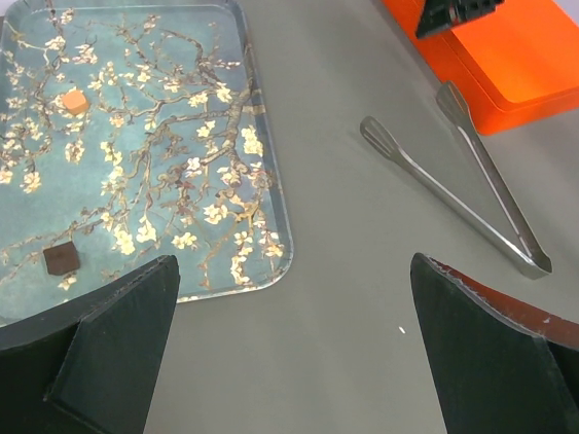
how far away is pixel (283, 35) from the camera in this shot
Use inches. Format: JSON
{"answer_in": 22.8}
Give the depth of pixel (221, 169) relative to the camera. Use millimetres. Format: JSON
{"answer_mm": 462}
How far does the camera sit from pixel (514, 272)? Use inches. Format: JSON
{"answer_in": 17.9}
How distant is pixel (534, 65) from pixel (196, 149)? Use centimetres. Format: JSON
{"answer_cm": 44.3}
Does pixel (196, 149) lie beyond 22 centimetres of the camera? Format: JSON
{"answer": true}
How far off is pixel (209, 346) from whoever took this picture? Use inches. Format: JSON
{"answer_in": 15.0}
